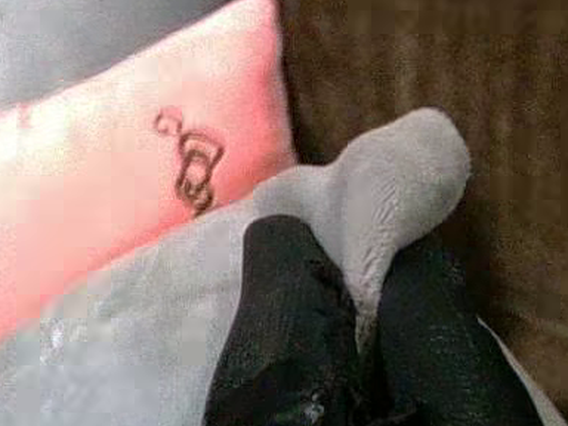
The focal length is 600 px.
depth of the spot at (215,185) - 312 millimetres
more distant of the spot at (528,191) / the spot at (567,385) - The spot at (567,385)
depth of the spot at (51,90) - 441 millimetres
depth reading for the spot at (271,144) - 329 millimetres
line length the spot at (215,185) to the spot at (271,144) - 41 millimetres
